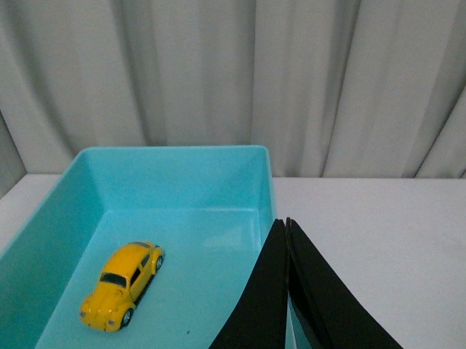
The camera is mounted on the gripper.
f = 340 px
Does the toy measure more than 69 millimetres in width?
no
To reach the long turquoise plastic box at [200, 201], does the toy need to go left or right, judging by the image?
right
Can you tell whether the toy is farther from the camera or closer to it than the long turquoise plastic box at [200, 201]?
closer
